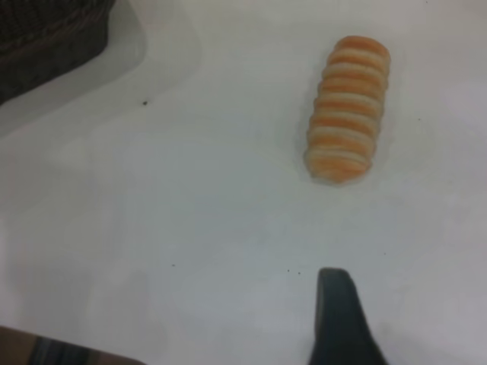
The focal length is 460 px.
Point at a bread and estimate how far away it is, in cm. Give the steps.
Position in the image: (348, 106)
Edge pixels: (332, 182), (363, 37)
Size in the image = √((363 − 332)² + (182 − 37)²) = 148 px
Physical size ≈ 14.0 cm
Distance from the camera = focal length × physical size / size in the image = 460 × 14.0 / 148 = 43.5 cm
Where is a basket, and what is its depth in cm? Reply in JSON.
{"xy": [46, 37], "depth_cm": 43.2}
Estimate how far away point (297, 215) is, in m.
0.429
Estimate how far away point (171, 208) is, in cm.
44.3
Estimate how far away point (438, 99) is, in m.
0.450
